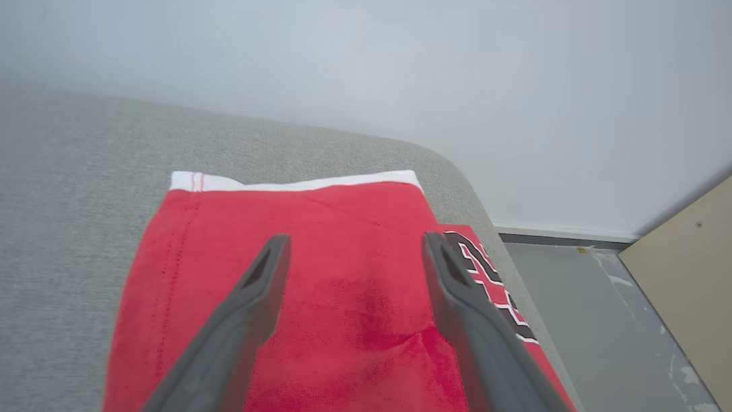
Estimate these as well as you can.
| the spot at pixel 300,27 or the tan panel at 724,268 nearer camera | the spot at pixel 300,27 |
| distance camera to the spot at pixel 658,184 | 72.2 cm |
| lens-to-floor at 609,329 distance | 72.6 cm |
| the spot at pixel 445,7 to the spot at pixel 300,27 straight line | 17.7 cm |
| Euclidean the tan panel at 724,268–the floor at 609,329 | 28.5 cm |
